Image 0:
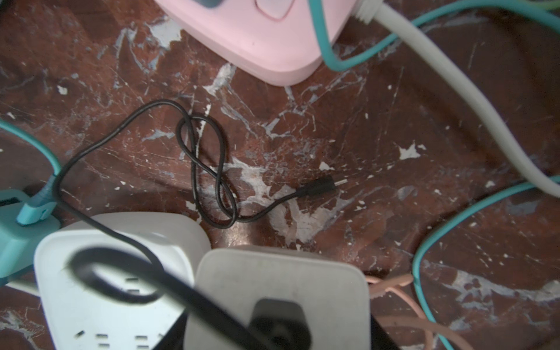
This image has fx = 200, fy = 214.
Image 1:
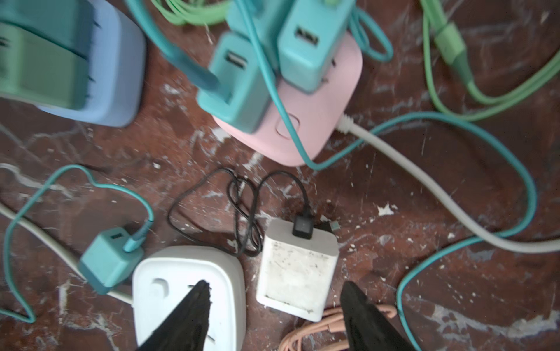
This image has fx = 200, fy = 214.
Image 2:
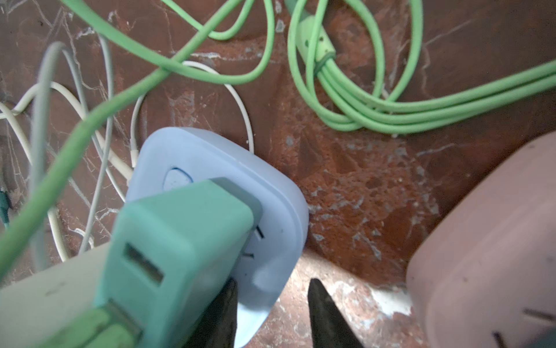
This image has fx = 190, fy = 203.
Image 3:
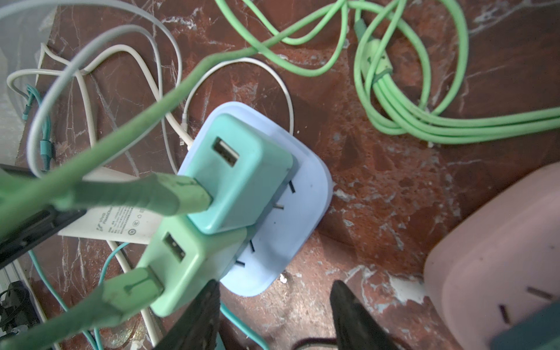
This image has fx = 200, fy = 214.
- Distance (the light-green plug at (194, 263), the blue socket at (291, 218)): 2.1 in
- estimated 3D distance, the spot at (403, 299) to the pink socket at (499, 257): 2.1 in
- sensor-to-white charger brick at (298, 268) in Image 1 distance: 5.7 in
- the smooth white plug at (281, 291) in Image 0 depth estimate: 2.4 in
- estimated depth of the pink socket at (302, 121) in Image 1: 5.6 in
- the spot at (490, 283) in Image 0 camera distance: 5.1 in
